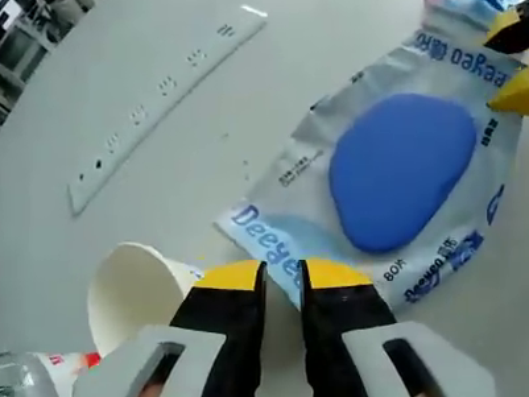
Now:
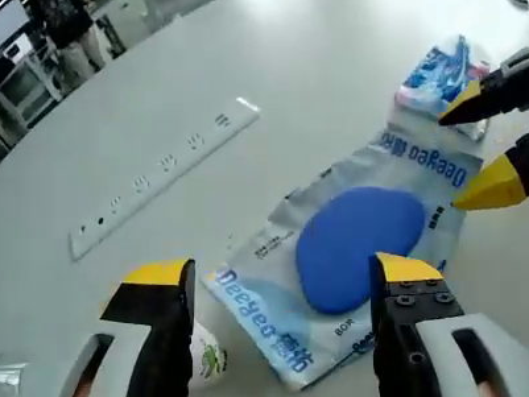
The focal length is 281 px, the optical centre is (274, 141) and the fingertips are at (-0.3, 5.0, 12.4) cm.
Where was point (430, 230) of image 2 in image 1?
[483, 147]
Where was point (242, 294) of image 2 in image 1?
[267, 235]
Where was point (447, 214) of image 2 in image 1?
[501, 128]
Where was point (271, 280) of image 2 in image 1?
[301, 214]
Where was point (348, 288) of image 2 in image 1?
[397, 220]
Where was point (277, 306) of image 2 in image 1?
[311, 247]
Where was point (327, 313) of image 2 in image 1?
[373, 252]
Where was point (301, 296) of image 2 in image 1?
[340, 232]
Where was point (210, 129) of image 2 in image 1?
[212, 42]
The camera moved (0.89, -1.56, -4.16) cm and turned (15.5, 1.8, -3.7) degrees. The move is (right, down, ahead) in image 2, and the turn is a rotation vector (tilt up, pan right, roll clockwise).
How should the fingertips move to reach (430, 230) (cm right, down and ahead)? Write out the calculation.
In image 1: (483, 147)
Lens distortion: too large to triangulate
Depth ≈ 17.8 cm
Right of the camera ≈ 11.6 cm
Down from the camera ≈ 6.6 cm
Offset = (right, down, depth) - fingertips = (11.6, 6.6, 17.8) - (-0.3, 5.0, 12.4) = (11.9, 1.6, 5.4) cm
Between the fingers? no
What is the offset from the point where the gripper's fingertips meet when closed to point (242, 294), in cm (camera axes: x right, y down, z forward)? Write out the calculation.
In image 1: (267, 235)
Lens distortion: too large to triangulate
Depth ≈ 17.0 cm
Right of the camera ≈ -2.2 cm
Down from the camera ≈ 10.4 cm
Offset = (right, down, depth) - fingertips = (-2.2, 10.4, 17.0) - (-0.3, 5.0, 12.4) = (-1.9, 5.4, 4.6) cm
Between the fingers? no
